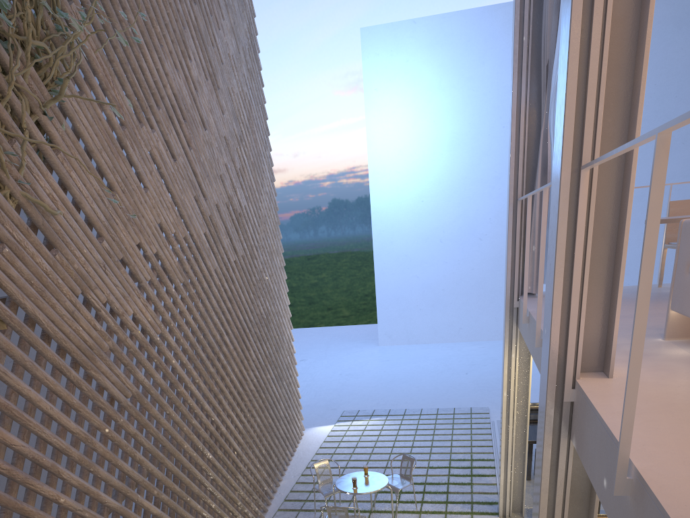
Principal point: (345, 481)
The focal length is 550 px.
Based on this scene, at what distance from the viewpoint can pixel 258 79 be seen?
4.33 m

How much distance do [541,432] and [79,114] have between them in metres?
1.83

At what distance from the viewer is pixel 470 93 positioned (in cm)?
785

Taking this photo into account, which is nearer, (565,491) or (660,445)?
(660,445)

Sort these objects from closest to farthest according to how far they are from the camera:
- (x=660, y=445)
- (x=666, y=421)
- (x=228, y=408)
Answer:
(x=660, y=445)
(x=666, y=421)
(x=228, y=408)

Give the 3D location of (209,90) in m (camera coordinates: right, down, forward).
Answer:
(-0.77, -2.24, 3.17)

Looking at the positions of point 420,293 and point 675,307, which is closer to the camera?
point 675,307

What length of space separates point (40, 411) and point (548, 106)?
3292mm

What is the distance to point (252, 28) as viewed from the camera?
4.21 meters

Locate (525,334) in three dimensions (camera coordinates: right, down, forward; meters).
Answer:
(0.89, -0.73, 2.73)

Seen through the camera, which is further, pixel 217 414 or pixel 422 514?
pixel 422 514

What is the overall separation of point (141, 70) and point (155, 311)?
39.0 inches

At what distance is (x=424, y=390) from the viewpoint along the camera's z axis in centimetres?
673

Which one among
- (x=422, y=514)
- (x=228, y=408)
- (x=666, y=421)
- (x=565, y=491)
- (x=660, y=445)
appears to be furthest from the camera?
(x=422, y=514)

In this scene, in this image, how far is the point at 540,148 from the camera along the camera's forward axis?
271 centimetres

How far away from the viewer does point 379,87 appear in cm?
804

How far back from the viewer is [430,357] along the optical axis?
842cm

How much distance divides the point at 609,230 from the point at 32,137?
164 centimetres

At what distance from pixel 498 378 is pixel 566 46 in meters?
5.96

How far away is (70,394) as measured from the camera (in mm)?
1731

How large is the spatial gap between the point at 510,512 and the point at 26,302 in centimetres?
296

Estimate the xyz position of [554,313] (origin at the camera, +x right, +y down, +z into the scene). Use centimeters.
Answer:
(52, -42, 138)

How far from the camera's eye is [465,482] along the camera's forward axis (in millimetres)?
4198
